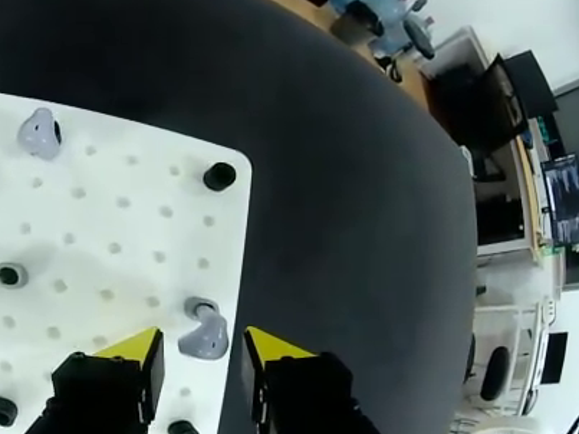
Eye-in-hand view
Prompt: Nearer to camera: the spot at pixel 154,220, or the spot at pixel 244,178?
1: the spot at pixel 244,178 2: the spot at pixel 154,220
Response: 2

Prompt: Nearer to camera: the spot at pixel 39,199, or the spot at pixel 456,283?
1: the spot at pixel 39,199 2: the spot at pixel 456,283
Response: 1

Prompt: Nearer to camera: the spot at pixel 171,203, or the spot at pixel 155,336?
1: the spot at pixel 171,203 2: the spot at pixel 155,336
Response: 2

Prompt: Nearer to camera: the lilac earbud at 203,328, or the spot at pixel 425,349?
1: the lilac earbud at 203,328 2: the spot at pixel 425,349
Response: 1

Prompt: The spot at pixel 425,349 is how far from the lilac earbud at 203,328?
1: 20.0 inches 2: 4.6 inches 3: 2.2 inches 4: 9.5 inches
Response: 4

